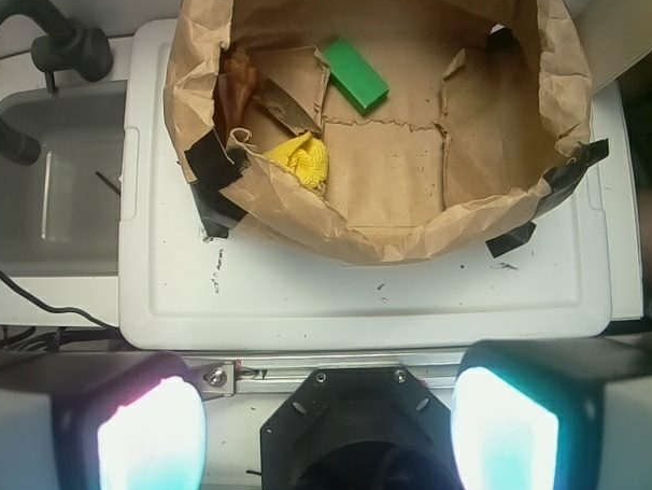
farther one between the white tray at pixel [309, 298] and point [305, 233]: white tray at pixel [309, 298]
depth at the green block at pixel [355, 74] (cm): 30.1
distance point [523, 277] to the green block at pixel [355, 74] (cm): 22.2
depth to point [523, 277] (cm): 29.8
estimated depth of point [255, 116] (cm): 29.8
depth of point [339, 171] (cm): 30.1
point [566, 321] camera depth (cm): 29.4
